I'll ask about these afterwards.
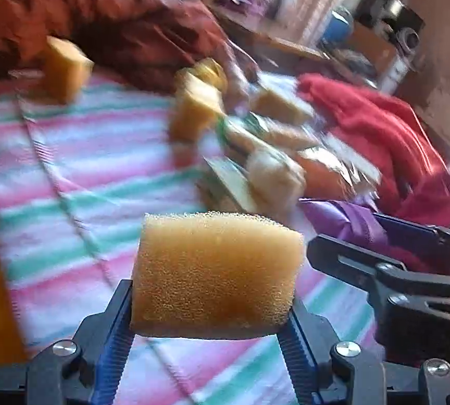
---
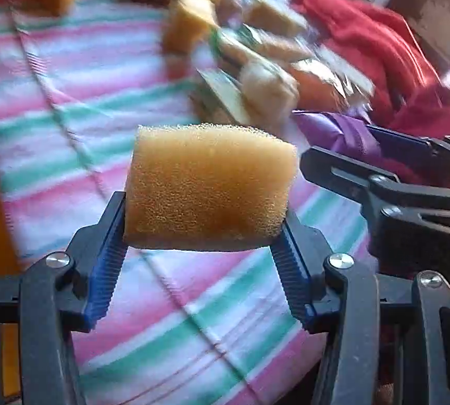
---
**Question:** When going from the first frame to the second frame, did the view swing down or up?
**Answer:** Down.

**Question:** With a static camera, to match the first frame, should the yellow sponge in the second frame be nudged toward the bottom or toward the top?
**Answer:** Toward the bottom.

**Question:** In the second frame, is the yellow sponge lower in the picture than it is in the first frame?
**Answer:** No.

